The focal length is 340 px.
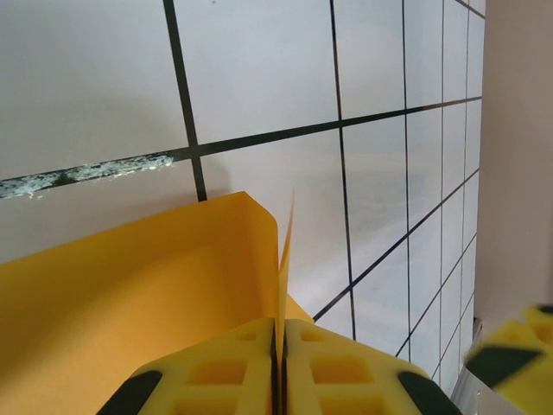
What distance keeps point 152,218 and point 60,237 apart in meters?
0.026

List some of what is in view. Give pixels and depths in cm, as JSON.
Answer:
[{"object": "paper", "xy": [130, 295], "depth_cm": 10.4}]

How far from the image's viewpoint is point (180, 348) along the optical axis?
119 mm

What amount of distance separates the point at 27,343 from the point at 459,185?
0.440 meters

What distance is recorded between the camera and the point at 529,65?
1.608 feet

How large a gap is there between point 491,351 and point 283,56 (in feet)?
0.482

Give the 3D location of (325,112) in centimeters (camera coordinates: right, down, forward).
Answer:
(2.6, -5.0, 17.7)

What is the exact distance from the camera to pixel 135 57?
9.9cm

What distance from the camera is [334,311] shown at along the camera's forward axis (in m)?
0.202

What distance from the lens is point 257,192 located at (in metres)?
0.143

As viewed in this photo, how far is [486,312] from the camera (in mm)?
626

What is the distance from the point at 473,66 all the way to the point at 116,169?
18.35 inches

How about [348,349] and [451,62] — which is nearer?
[348,349]

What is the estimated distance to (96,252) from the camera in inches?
3.76

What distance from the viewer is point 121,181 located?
9.9cm

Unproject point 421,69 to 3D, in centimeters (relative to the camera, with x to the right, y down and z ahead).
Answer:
(12.1, -11.6, 28.0)

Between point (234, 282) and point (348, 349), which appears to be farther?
point (234, 282)

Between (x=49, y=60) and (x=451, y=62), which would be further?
(x=451, y=62)
